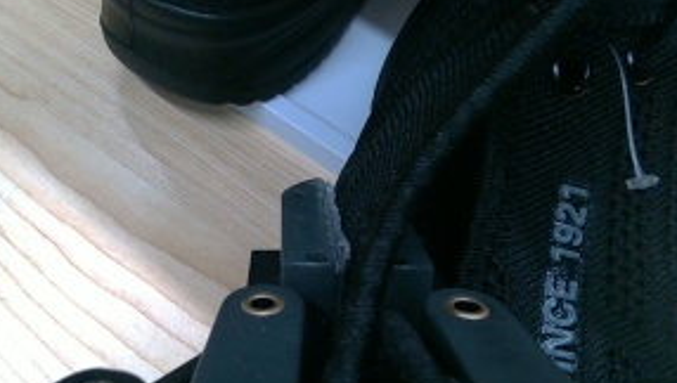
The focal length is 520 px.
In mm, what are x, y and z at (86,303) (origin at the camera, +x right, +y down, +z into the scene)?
(-84, 37, 163)

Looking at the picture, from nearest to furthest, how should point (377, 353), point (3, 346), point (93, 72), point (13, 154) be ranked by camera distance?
point (377, 353) → point (3, 346) → point (13, 154) → point (93, 72)

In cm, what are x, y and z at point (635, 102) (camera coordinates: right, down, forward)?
(5.7, -1.7, 10.6)

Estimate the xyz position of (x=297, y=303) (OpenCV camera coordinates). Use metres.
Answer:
(-0.006, 0.017, 0.076)

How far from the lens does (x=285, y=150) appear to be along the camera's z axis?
0.667ft

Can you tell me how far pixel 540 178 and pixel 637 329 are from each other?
0.03 meters

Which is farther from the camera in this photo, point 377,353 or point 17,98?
point 17,98

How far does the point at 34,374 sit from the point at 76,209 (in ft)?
0.20

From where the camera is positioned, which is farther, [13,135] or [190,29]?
[13,135]

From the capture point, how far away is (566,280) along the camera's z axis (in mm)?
103

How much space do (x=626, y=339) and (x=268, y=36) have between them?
0.14 metres

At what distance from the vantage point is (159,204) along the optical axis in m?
0.18

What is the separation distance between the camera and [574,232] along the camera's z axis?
10.4 centimetres

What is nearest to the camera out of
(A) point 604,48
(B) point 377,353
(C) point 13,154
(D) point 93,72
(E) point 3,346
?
(B) point 377,353

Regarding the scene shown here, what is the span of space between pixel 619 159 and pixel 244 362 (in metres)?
0.08

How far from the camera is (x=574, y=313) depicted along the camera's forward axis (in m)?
0.10

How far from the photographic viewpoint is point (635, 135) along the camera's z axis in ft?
0.35

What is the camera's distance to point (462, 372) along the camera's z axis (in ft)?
0.21

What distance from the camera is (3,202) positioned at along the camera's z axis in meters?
0.18

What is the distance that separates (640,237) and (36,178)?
191 millimetres

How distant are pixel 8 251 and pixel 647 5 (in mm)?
195

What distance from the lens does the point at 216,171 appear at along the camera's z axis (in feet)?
0.64

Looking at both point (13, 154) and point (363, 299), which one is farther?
point (13, 154)
